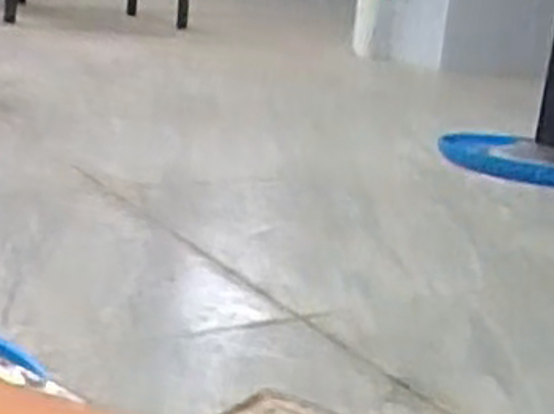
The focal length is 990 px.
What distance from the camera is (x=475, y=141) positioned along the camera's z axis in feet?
4.299

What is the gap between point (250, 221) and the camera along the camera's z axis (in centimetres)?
214.7

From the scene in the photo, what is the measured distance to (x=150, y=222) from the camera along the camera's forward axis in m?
2.196

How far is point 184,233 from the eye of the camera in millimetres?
2152

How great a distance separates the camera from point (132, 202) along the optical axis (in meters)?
2.225
